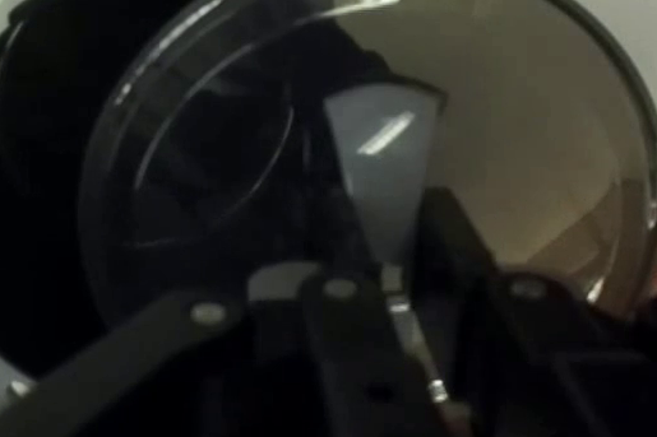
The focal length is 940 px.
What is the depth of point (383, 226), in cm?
16.2
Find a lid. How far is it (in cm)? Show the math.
Location: (384, 71)
Opposite edges: (93, 135), (656, 120)
Apparent size = sqrt((656 - 93)**2 + (135 - 120)**2) = 563 px
True size ~ 10.7 cm
Depth = focal length * true size / apparent size = 940 * 10.7 / 563 = 17.9 cm
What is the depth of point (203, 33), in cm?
17.2
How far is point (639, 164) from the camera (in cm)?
17.9
